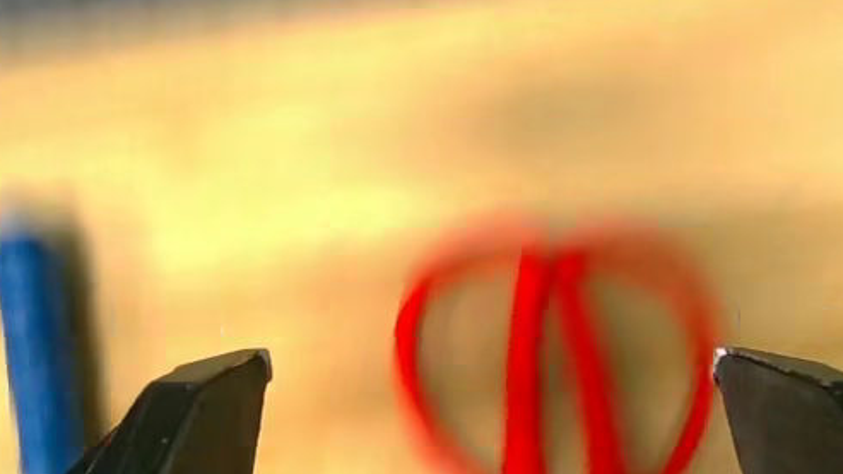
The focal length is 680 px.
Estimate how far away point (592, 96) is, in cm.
21.1
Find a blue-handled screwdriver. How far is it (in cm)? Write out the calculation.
Pixel: (38, 348)
Endpoints: (8, 361), (74, 351)
Span in pixels = √((74 − 8)² + (361 − 351)²) = 67 px
Actual span ≈ 1.8 cm
Depth = focal length × actual span / span in pixels = 680 × 1.8 / 67 = 18.3 cm
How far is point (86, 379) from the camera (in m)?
0.19
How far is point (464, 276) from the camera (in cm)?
19.6
